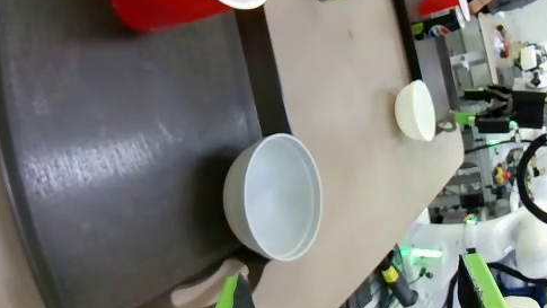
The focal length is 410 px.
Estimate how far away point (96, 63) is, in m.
0.272
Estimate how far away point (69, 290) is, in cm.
22.6
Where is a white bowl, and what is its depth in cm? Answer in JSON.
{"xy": [272, 191], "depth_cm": 40.6}
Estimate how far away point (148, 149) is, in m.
0.307
